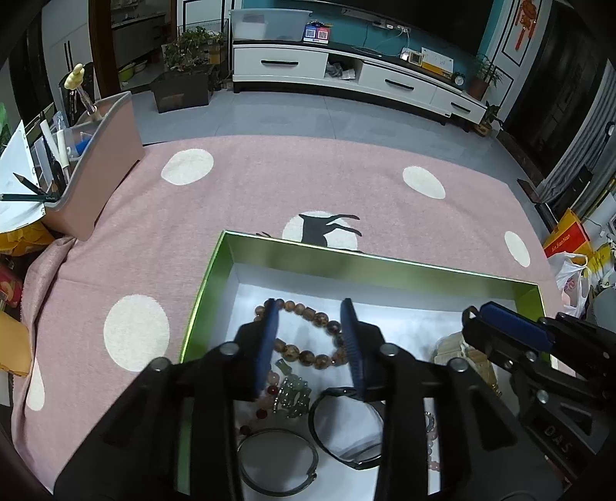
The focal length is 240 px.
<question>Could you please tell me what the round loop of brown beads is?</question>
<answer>It looks like a beaded bracelet.</answer>
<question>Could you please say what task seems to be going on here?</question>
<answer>The gripper seems to be picking up or sorting jewellery in an open box.</answer>
<question>Camera distance of the TV cabinet at (347, 72)?</question>
<answer>Somewhere near 1310 millimeters.</answer>
<question>What depth would a depth sensor at the camera report for the green box at (216, 269)?</question>
<answer>Around 123 millimeters.</answer>
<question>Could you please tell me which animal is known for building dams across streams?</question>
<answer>Beavers are known for building dams across streams.</answer>
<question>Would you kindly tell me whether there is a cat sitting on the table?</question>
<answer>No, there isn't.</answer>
